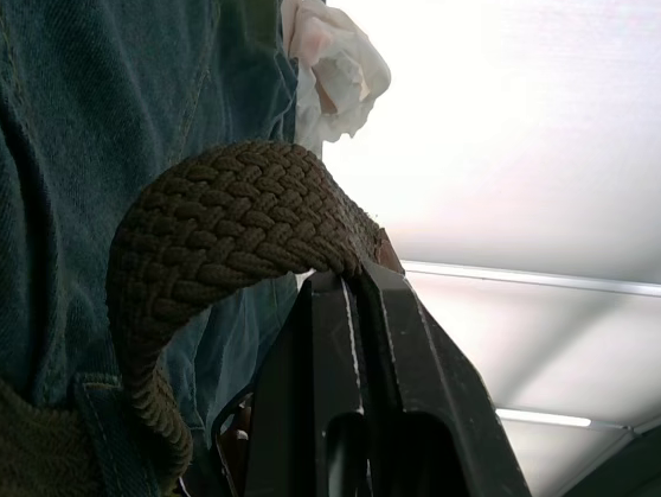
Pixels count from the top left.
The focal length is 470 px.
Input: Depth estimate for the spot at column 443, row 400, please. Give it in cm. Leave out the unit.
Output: 6.2
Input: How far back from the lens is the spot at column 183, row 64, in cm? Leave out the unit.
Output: 19.7
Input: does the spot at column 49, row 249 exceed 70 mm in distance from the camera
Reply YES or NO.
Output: YES
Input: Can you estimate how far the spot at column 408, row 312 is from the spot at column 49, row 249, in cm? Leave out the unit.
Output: 9.1
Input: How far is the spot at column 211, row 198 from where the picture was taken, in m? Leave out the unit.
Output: 0.080
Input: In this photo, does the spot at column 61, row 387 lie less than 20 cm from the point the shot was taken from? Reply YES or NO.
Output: YES
